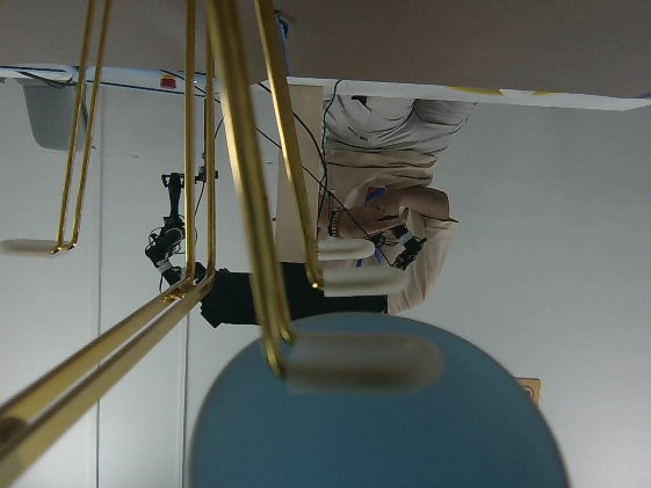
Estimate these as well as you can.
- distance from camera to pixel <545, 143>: 2.47 m
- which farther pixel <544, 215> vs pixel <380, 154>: pixel <544, 215>
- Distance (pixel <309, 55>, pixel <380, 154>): 1.05 m
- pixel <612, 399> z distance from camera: 2.62 m
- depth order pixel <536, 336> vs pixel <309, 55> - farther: pixel <536, 336>
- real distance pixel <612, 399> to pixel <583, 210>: 0.93 m
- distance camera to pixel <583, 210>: 2.50 m
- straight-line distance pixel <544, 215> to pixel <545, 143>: 0.33 m
